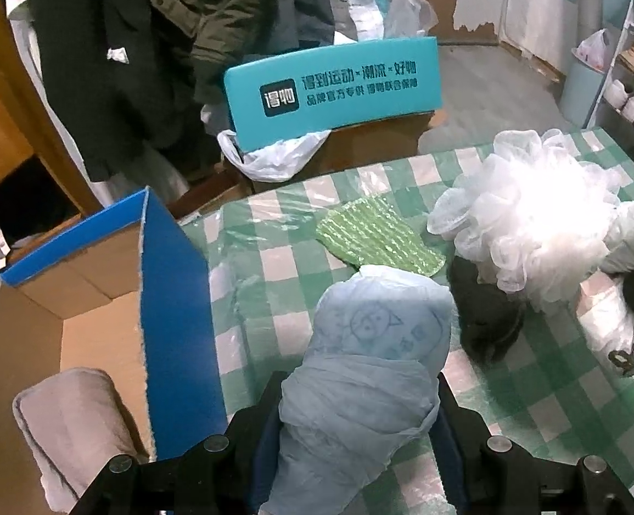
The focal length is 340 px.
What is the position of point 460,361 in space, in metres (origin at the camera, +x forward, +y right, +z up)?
(0.244, 0.114, -0.083)

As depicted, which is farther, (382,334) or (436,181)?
(436,181)

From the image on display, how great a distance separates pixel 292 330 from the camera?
0.866 ft

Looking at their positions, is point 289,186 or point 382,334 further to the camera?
point 289,186

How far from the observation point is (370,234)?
11.76 inches

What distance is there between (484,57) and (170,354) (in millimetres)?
1764

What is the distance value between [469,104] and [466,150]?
35.53 inches

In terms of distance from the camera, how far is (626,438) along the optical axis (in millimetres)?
158

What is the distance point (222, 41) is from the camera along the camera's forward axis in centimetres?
38.1

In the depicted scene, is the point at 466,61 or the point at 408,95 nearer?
the point at 408,95

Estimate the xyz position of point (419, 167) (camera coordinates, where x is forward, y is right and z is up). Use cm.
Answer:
(34.2, 10.8, 9.9)

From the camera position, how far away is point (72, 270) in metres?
0.263

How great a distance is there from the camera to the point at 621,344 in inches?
3.42

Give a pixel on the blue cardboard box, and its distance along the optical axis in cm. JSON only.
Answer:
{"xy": [177, 307], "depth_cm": 21.9}

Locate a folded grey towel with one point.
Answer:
(72,422)

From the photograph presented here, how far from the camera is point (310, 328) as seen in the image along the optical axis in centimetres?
26.6

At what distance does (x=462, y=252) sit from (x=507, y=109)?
3.590ft

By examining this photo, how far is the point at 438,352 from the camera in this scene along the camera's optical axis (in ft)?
0.303

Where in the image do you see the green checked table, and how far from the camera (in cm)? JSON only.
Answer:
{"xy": [550, 416], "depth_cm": 19.8}

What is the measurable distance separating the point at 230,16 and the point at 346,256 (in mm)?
369
